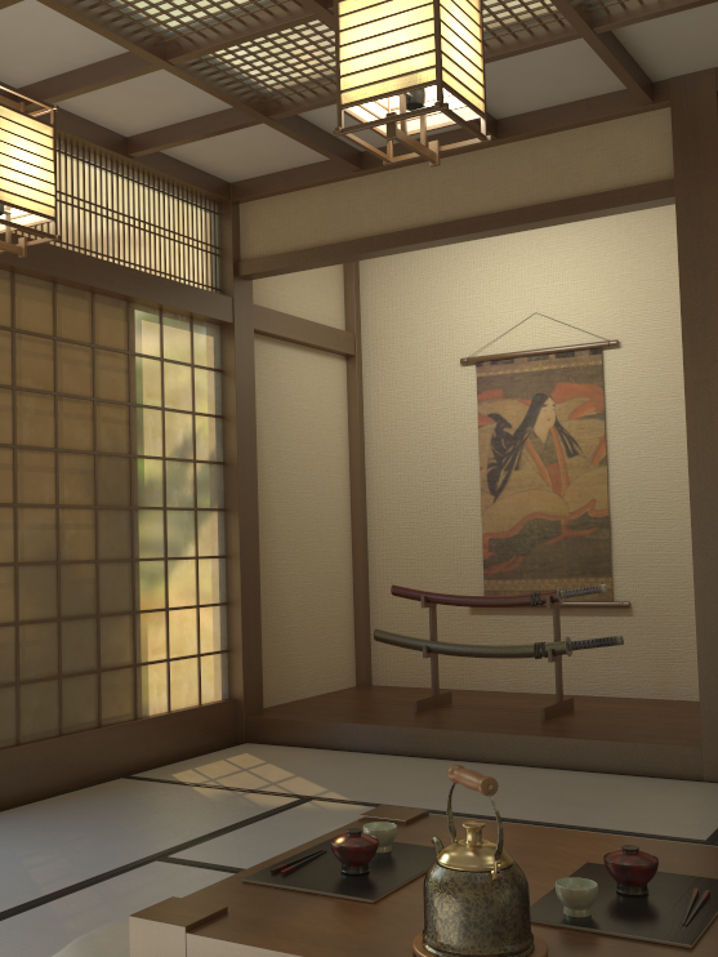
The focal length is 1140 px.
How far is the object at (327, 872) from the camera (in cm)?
239.2
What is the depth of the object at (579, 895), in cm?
204.2
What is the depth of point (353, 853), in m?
2.300
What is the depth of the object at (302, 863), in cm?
241.0
